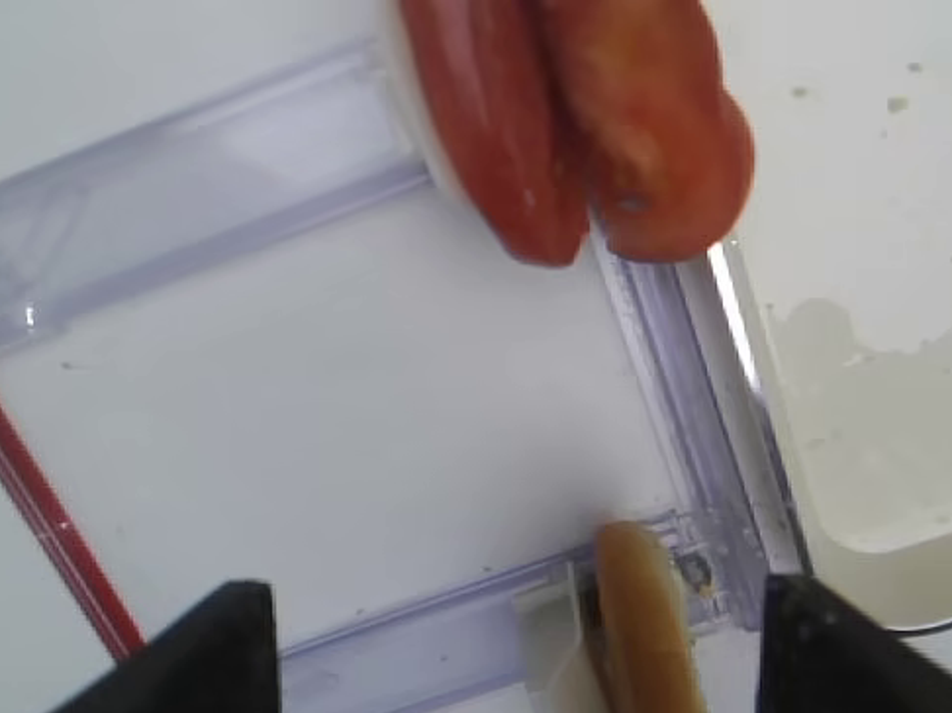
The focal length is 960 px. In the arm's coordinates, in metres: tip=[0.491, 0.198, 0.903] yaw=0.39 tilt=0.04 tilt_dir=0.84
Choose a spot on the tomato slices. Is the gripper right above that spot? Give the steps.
Tomato slices: pixel (576, 116)
Where the gripper would land: (494, 357)
Gap right in the image: about 0.015 m
Gap up in the image: about 0.060 m
Image right, in the arm's axes = (cos(yaw), sin(yaw)) = (cos(0.39), sin(0.39)) = (0.925, 0.380)
Image up, in the arm's axes = (-sin(yaw), cos(yaw)) = (-0.380, 0.925)
Move = gap right * image right + gap up * image up = 0.015 * (0.925, 0.380) + 0.060 * (-0.380, 0.925) = (-0.009, 0.061) m
Target = tip + move = (0.491, 0.198) + (-0.009, 0.061) = (0.482, 0.259) m
Distance to move = sqrt((-0.009)^2 + 0.061^2) = 0.062 m
Lined up (within 0.02 m)? 0.062 >= 0.02, so no
